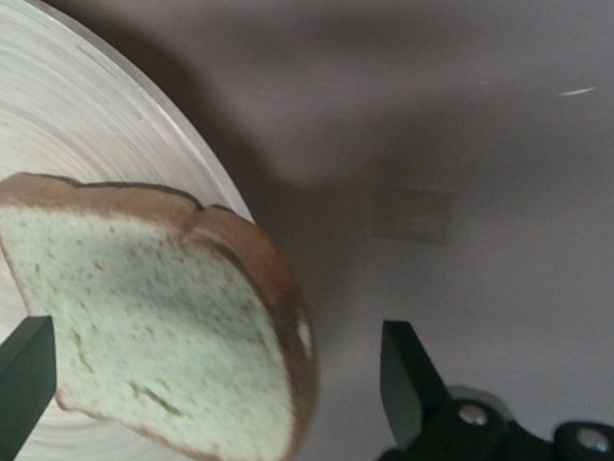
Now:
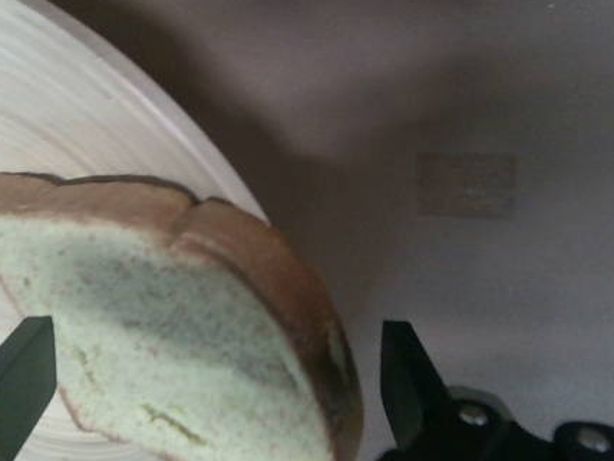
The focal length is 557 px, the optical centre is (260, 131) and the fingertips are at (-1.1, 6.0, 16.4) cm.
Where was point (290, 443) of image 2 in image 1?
[259, 408]
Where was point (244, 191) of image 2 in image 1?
[241, 202]
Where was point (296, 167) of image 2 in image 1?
[278, 189]
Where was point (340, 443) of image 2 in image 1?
[301, 407]
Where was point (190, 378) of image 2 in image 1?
[178, 353]
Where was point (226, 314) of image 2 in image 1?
[220, 297]
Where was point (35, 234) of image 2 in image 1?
[57, 225]
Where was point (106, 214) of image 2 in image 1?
[129, 211]
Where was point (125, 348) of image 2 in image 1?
[123, 328]
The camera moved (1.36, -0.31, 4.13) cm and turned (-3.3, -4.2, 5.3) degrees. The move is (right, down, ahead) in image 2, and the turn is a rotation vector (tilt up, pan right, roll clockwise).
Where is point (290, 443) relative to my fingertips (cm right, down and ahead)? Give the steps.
In image 1: (259, 408)
Lens distortion: small
Without the rotation = (259, 408) rotated by (3.3, 4.2, -5.3) degrees = (323, 367)
Disparity in y = 367 − 443 = -76 px
Pixels from centre = 367 − 131 = 236 px
Depth = (focal length × move down − pixels from centre × move ahead) / disparity = (557 × (-0.31) − 236 × 4.13) / (-76) = (-172.67 − 974.68) / (-76) = -1147.35 / (-76) = 15.1 cm
Right of the camera = (x − centre x) × depth / focal length = (290 − 260) × 15.1 / 557 = 0.8 cm
Down from the camera = (y − centre y) × depth / focal length = (443 − 131) × 15.1 / 557 = 8.5 cm
From the fingertips = (right, down, depth) − fingertips = (0.8, 8.5, 15.1) − (-1.1, 6.0, 16.4) = (1.9, 2.5, -1.3) cm
Between the fingers? no
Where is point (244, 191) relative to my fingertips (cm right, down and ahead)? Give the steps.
In image 1: (241, 202)
Lens distortion: small
Without the rotation = (241, 202) rotated by (3.3, 4.2, -5.3) degrees = (287, 169)
Disparity in x = 287 − 244 = 43 px
Pixels from centre = 287 − 260 = 27 px
Depth = (focal length × move right − pixels from centre × move ahead) / disparity = (557 × 1.36 − 27 × 4.13) / 43 = (757.52 − 111.51) / 43 = 646.01 / 43 = 15.0 cm
Right of the camera = (x − centre x) × depth / focal length = (244 − 260) × 15.0 / 557 = -0.4 cm
Down from the camera = (y − centre y) × depth / focal length = (191 − 131) × 15.0 / 557 = 1.6 cm
From the fingertips = (right, down, depth) − fingertips = (-0.4, 1.6, 15.0) − (-1.1, 6.0, 16.4) = (0.7, -4.4, -1.4) cm
Between the fingers? no
